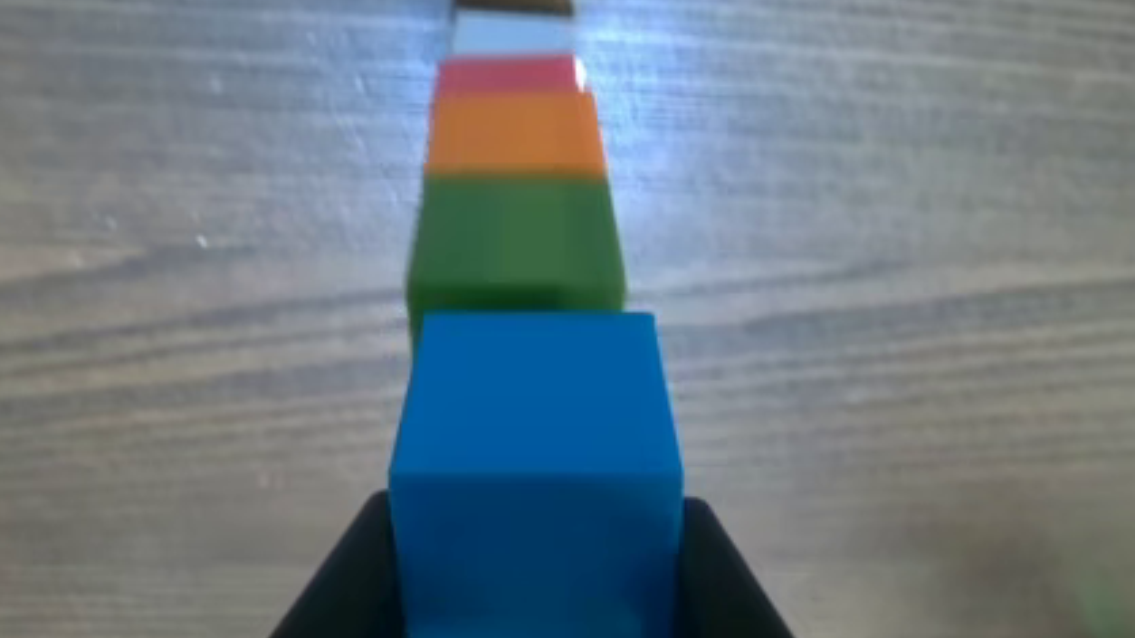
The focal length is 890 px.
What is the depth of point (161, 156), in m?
0.205
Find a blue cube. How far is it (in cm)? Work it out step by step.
Position in the image: (538, 452)
Edge pixels: (389, 490), (680, 490)
Size in the image = 680 - 389 = 291 px
True size ~ 2.6 cm
Depth = focal length * true size / size in the image = 890 * 2.6 / 291 = 8.0 cm
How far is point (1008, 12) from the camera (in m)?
0.194
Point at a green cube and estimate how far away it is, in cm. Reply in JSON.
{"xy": [490, 261], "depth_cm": 10.7}
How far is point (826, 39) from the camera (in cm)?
19.6
